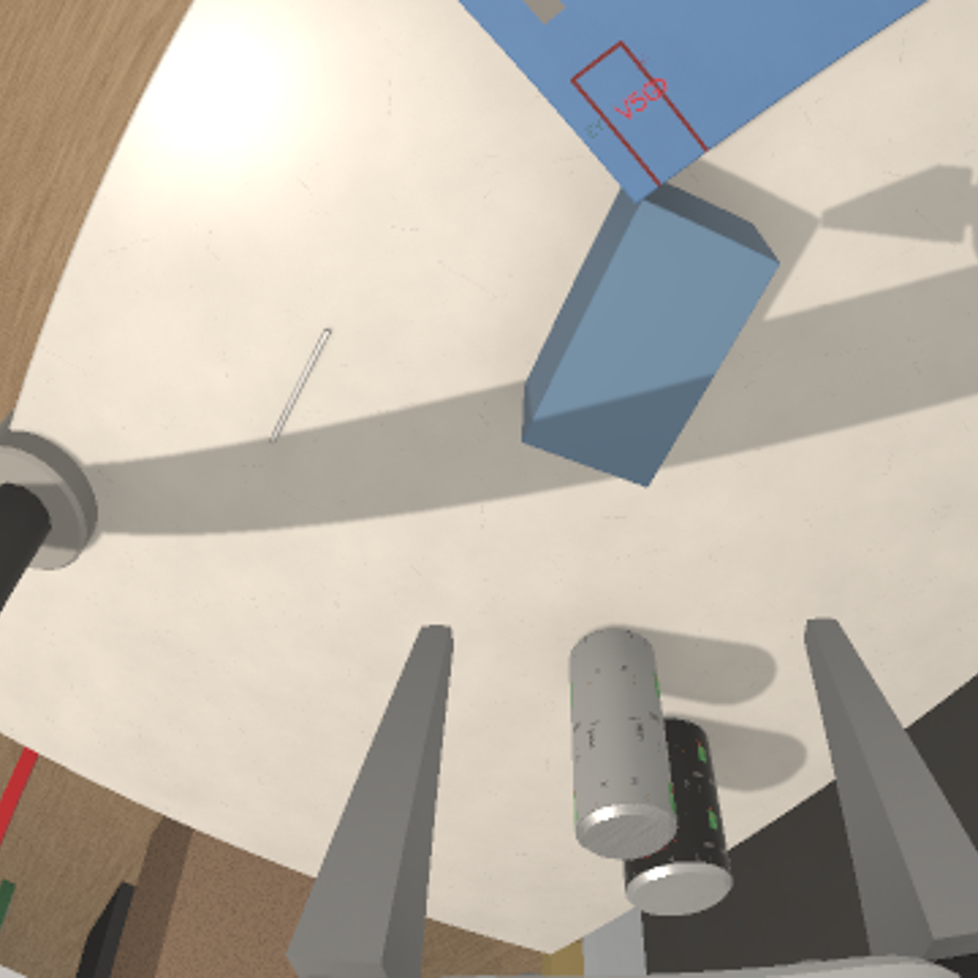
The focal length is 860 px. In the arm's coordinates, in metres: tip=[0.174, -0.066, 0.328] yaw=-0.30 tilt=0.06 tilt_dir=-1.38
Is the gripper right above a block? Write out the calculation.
Block: at (645, 332)
Going straight down, the gripper lands at: (586, 244)
Offset right in the picture ≈ 0.021 m
Offset up in the picture ≈ -0.020 m
Picture right, in the arm's axes = (cos(yaw), sin(yaw)) = (cos(-0.30), sin(-0.30)) = (0.955, -0.296)
Picture up, in the arm's axes = (-sin(yaw), cos(yaw)) = (0.296, 0.955)
Move = offset right × picture right + offset up × picture up = 0.021 × (0.955, -0.296) + (-0.020) × (0.296, 0.955) = (0.014, -0.025) m
Target = tip + move = (0.174, -0.066) + (0.014, -0.025) = (0.188, -0.091) m
Length of the move = √(0.014² + (-0.025)²) = 0.029 m
Lined up (within 0.02 m)? 0.029 ≥ 0.02, so no
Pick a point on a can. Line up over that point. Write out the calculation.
Can: at (620, 748)
Going straight down, the gripper lands at: (586, 244)
Offset right in the picture ≈ 0.013 m
Offset up in the picture ≈ -0.235 m
Picture right, in the arm's axes = (cos(yaw), sin(yaw)) = (cos(-0.30), sin(-0.30)) = (0.955, -0.296)
Picture up, in the arm's axes = (-sin(yaw), cos(yaw)) = (0.296, 0.955)
Move = offset right × picture right + offset up × picture up = 0.013 × (0.955, -0.296) + (-0.235) × (0.296, 0.955) = (-0.057, -0.228) m
Target = tip + move = (0.174, -0.066) + (-0.057, -0.228) = (0.117, -0.294) m
Length of the move = √((-0.057)² + (-0.228)²) = 0.235 m
Already lined up (within 0.02 m)? 0.235 ≥ 0.02, so no
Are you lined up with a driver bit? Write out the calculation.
Driver bit: at (300, 384)
Going straight down, the gripper lands at: (586, 244)
Offset right in the picture ≈ -0.143 m
Offset up in the picture ≈ -0.065 m
Picture right, in the arm's axes = (cos(yaw), sin(yaw)) = (cos(-0.30), sin(-0.30)) = (0.955, -0.296)
Picture up, in the arm's axes = (-sin(yaw), cos(yaw)) = (0.296, 0.955)
Move = offset right × picture right + offset up × picture up = -0.143 × (0.955, -0.296) + (-0.065) × (0.296, 0.955) = (-0.156, -0.020) m
Target = tip + move = (0.174, -0.066) + (-0.156, -0.020) = (0.018, -0.086) m
Length of the move = √((-0.156)² + (-0.020)²) = 0.157 m
Lined up (within 0.02 m)? 0.157 ≥ 0.02, so no
